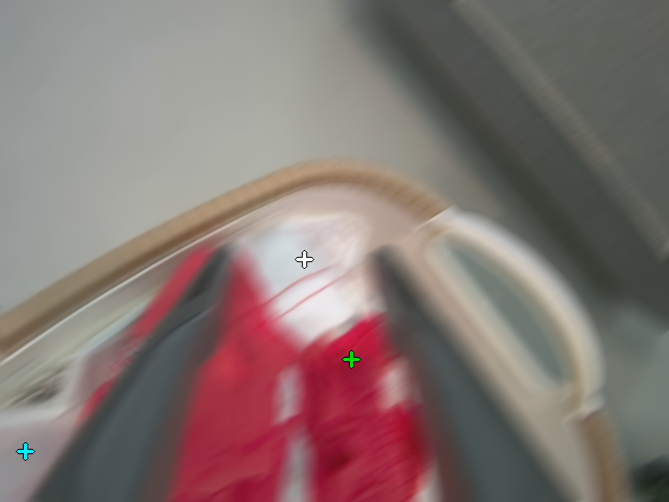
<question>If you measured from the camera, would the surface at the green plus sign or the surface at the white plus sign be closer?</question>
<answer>the surface at the white plus sign</answer>
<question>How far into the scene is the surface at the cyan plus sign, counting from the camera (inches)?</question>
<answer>around 4.6 inches</answer>
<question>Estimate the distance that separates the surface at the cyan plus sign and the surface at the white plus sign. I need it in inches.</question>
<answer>around 5.4 inches</answer>
